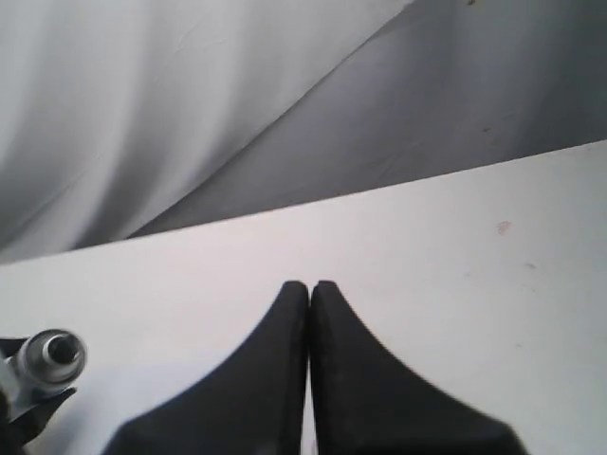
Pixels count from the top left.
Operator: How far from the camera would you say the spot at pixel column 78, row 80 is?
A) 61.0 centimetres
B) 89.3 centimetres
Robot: B)
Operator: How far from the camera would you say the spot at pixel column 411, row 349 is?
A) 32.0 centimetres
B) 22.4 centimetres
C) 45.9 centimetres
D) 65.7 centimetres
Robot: C)
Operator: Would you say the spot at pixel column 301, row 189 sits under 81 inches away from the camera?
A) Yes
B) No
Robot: A)
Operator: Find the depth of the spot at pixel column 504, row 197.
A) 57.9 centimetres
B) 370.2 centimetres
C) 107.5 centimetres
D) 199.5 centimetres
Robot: A)
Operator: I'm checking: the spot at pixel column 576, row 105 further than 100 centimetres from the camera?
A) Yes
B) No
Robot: B)
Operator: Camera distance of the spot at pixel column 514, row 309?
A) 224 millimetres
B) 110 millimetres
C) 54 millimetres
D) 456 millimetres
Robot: D)
